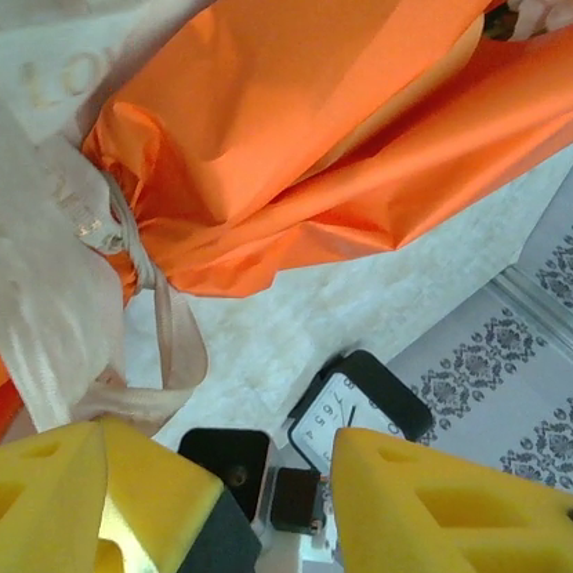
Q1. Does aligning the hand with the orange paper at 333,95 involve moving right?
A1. Yes.

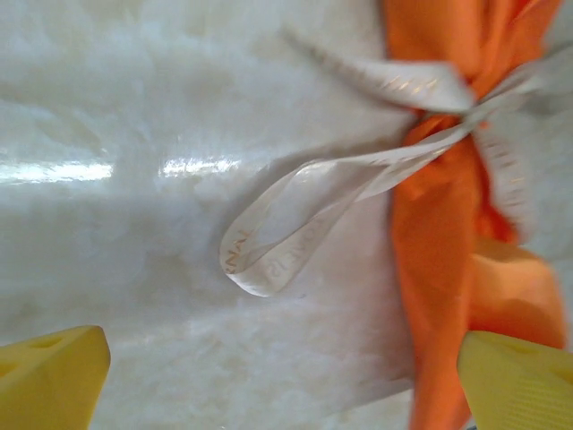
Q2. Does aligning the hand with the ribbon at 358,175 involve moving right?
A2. Yes.

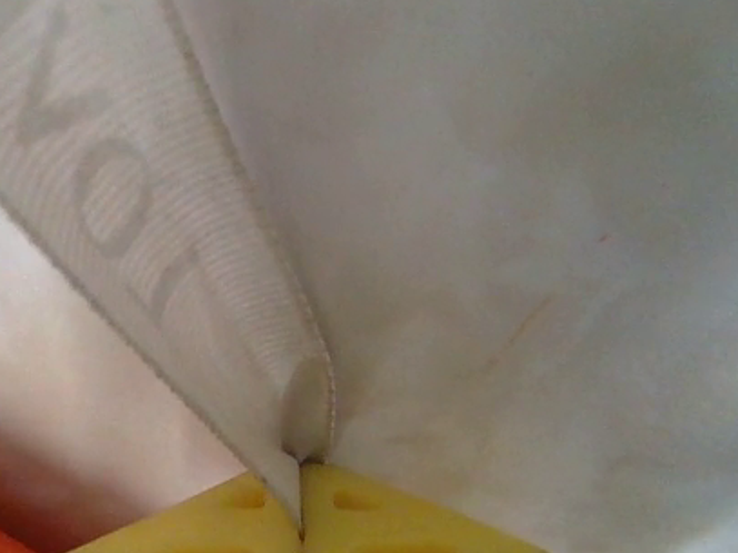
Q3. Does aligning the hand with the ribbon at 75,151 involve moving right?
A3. No.

